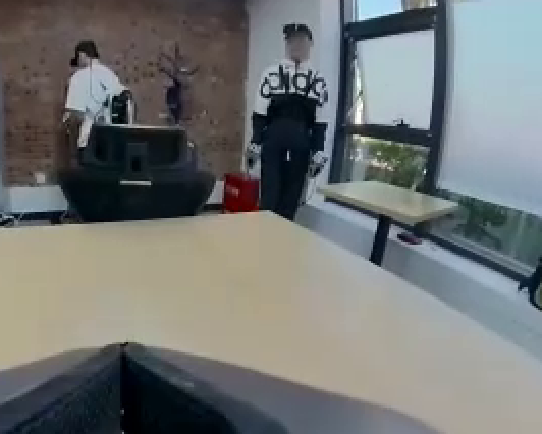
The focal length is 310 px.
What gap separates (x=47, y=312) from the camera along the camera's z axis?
398 mm

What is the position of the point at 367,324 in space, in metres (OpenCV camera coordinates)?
(0.180, 0.189, 0.584)

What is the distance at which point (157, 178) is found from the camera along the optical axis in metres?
0.873

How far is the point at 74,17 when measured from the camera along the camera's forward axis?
85.10 inches

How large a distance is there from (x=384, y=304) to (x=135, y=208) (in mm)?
720

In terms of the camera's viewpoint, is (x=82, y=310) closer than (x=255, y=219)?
Yes

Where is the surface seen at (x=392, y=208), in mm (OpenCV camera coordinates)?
(579, -34, 1578)

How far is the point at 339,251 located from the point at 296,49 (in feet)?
5.711

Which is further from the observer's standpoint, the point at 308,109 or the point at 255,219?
the point at 308,109

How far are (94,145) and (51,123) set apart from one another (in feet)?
7.370

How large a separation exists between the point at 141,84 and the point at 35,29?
1206 mm

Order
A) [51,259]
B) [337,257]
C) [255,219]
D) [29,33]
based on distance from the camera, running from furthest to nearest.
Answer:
1. [29,33]
2. [255,219]
3. [337,257]
4. [51,259]

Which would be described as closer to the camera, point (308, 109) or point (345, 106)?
point (308, 109)

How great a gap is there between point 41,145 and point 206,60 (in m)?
1.997

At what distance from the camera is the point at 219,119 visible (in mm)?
3392

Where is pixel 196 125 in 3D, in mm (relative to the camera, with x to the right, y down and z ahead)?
(-760, -1005, 3255)

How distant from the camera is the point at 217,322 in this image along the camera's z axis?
503 mm

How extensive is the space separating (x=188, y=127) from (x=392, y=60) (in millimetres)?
2033

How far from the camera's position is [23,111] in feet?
6.970

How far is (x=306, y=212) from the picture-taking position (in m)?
3.054

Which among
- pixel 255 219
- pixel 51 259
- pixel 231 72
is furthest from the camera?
pixel 231 72

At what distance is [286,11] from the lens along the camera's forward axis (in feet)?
9.221

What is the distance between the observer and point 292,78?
2202mm
